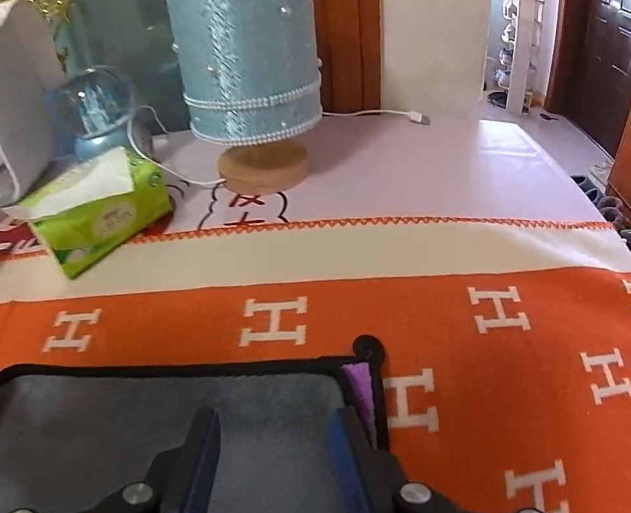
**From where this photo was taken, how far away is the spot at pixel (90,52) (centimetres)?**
about 49.1 cm

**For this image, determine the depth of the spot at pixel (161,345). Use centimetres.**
about 27.4 cm

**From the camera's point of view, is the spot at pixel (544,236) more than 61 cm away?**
no

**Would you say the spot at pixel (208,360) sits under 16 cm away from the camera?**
no

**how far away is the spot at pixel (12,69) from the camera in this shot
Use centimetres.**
about 38.7 cm

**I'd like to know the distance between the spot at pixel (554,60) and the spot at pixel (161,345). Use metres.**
about 3.143 m

